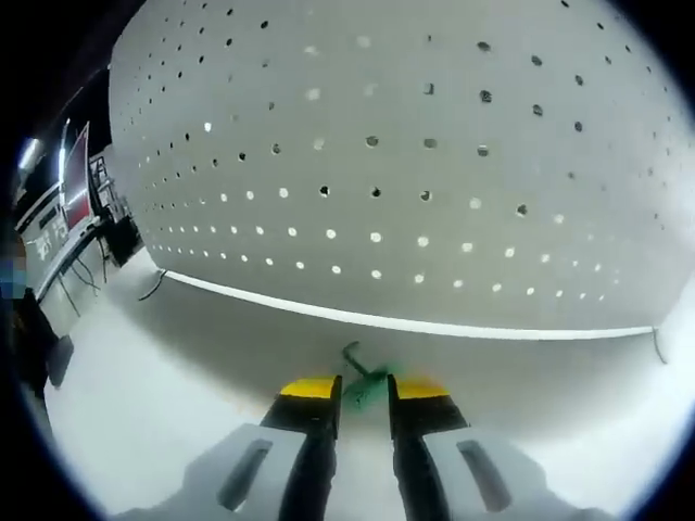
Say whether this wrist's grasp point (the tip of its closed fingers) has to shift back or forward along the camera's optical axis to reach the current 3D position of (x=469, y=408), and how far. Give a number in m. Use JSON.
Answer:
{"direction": "back", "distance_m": 0.017}

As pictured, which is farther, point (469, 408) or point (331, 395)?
point (469, 408)

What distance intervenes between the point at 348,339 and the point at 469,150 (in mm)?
142

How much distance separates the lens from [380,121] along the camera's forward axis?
0.282 feet

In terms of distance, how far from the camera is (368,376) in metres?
0.136

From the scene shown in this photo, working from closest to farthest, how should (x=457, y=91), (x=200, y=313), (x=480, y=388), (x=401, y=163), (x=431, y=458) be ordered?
(x=431, y=458) < (x=457, y=91) < (x=401, y=163) < (x=480, y=388) < (x=200, y=313)

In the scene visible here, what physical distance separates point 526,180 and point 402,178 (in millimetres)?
62

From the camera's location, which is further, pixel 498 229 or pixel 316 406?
pixel 498 229

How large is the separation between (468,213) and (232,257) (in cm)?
17.0

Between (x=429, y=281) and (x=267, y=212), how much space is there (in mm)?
107

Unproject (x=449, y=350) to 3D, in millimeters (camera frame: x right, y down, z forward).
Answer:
(62, 59, 148)

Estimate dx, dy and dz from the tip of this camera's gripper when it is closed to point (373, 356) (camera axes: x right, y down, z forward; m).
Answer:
(-0.004, 0.006, 0.021)

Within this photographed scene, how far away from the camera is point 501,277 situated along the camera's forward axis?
0.119m

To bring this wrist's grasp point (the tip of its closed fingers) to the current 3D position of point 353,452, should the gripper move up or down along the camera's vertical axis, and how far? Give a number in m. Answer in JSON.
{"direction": "down", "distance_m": 0.047}

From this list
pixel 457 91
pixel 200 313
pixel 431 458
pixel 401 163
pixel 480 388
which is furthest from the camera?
pixel 200 313

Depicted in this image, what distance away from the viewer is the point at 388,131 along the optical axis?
88 millimetres

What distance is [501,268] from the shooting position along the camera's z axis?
11.5 centimetres

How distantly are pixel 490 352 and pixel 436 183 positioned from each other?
125 mm

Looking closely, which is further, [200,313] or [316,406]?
[200,313]

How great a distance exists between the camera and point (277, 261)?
155mm

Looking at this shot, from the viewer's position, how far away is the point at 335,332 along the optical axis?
16.6 cm

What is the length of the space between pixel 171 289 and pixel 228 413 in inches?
7.64

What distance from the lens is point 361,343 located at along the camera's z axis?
158 millimetres

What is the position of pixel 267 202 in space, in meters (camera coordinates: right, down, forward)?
(-0.056, -0.039, 0.126)

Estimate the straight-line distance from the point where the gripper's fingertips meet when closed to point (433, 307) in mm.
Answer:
50

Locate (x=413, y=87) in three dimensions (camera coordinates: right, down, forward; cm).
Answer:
(2.2, -7.5, 7.3)

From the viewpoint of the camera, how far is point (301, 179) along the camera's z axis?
0.369 feet
